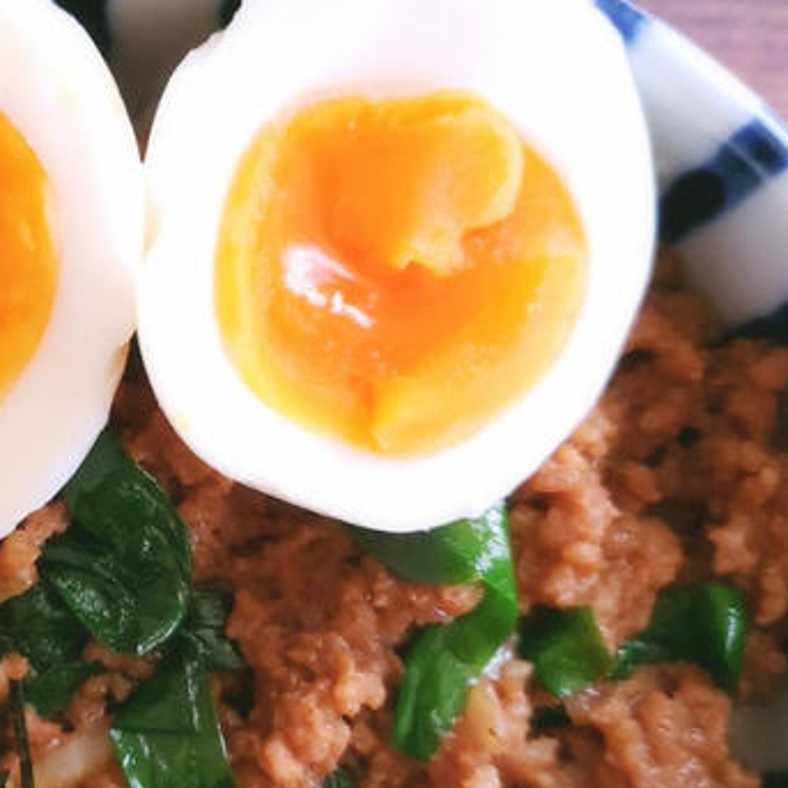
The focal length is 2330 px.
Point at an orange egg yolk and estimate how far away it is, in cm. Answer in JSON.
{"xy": [394, 267], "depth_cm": 20.0}
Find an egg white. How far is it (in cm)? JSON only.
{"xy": [83, 233], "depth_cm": 20.1}
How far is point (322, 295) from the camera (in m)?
0.203
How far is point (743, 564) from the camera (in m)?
0.208
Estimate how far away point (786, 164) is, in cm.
20.0
